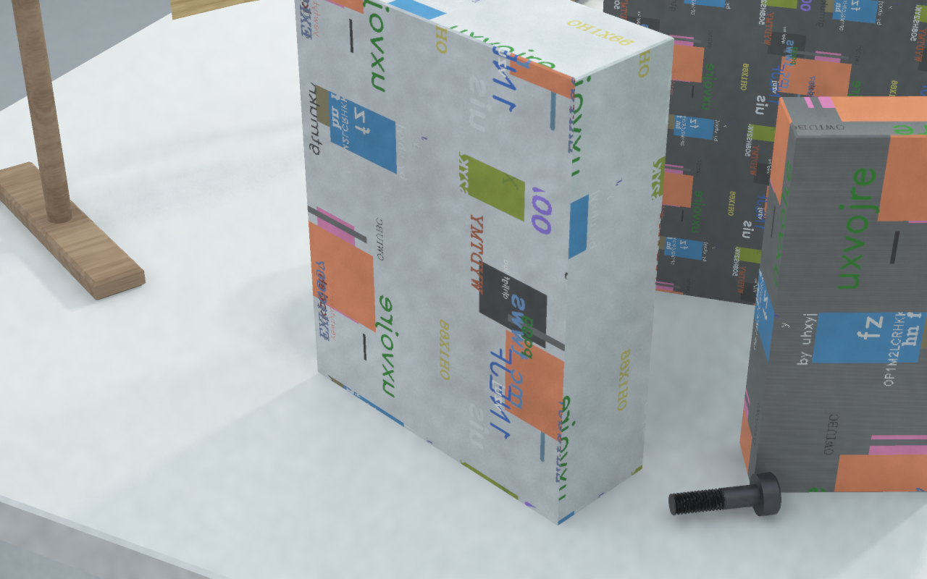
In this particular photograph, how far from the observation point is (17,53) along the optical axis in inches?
124.98

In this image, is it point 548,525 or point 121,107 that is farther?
point 121,107

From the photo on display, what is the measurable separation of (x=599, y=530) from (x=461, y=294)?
122 mm

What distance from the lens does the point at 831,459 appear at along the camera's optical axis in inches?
27.48

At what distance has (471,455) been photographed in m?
0.718

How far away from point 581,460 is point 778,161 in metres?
0.155

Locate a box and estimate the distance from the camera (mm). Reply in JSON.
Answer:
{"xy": [489, 229], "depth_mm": 645}

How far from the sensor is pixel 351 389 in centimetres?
77.2

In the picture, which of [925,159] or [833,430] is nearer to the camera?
[925,159]

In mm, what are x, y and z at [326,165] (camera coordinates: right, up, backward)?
(-63, 57, -715)

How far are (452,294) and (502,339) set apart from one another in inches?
1.25

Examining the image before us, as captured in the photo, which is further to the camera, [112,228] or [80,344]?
[112,228]

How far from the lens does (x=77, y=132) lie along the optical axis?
1025 millimetres

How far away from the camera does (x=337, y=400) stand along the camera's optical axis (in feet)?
2.527

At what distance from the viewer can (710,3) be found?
2.502 ft

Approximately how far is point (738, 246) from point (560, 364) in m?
0.218

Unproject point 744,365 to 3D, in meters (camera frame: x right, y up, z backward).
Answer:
(0.144, -0.039, -0.795)

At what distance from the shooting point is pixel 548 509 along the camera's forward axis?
68.9 centimetres
